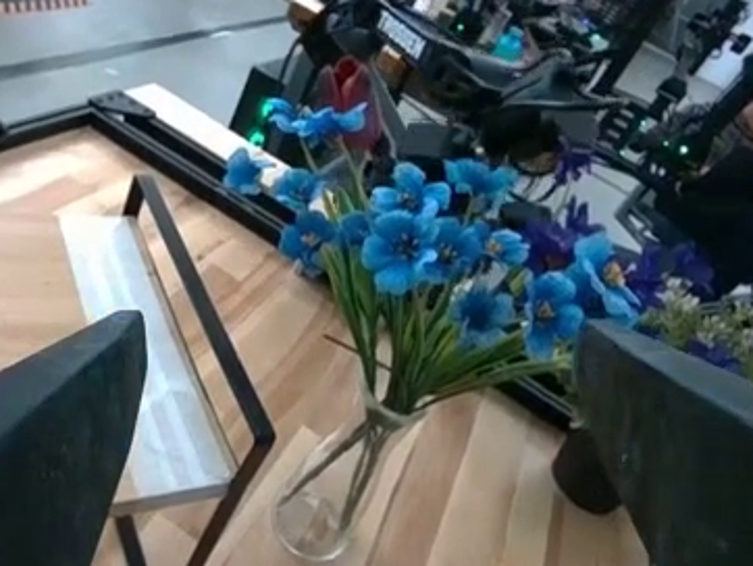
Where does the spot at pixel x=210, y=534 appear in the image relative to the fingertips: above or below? Below.
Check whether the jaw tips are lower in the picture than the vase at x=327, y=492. No.
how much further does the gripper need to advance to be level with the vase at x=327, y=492 0.315 m.
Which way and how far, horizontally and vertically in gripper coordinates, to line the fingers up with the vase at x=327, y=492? Right 0.002 m, then down 0.302 m.
